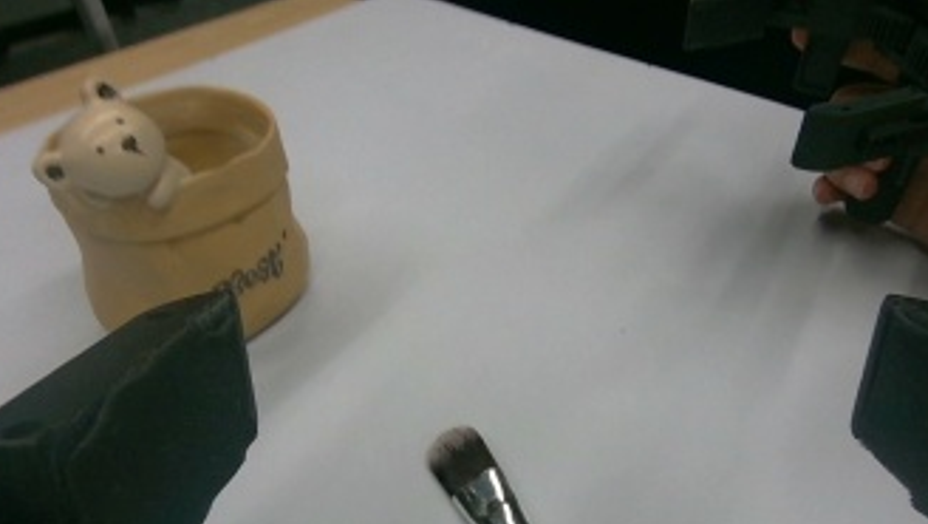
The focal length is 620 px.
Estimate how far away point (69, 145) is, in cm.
17.3
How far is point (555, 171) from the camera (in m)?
0.37
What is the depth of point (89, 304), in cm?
26.5
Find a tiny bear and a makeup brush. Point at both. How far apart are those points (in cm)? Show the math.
Tiny bear: at (106, 162), depth: about 17.5 cm
Makeup brush: at (465, 465), depth: about 21.8 cm
Offset across the image: about 13.8 cm
Depth offset = 21.8 - 17.5 = 4.3 cm
Distance = sqrt(offset across the image^2 + depth offset^2) = sqrt(13.8^2 + 4.3^2) = 14.5 cm
